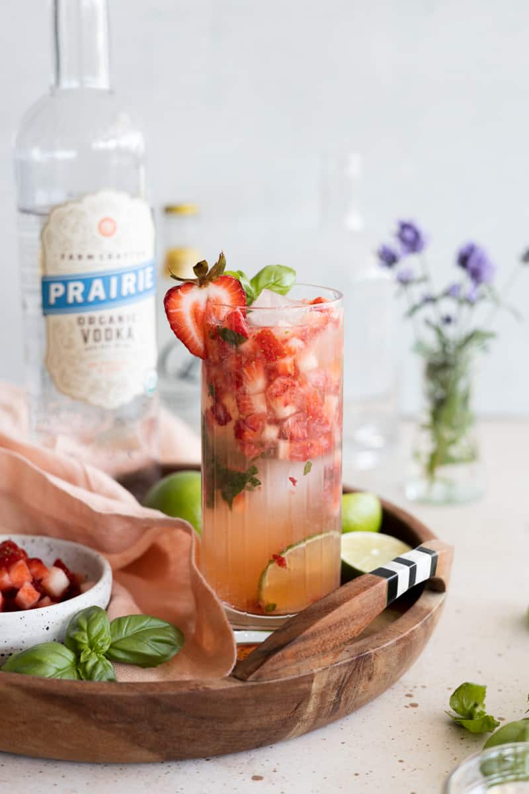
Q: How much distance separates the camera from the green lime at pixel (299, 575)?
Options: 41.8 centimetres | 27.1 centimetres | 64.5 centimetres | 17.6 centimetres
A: 64.5 centimetres
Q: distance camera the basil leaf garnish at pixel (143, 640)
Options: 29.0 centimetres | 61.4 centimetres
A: 61.4 centimetres
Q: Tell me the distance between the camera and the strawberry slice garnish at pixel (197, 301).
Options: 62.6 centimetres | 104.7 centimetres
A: 62.6 centimetres
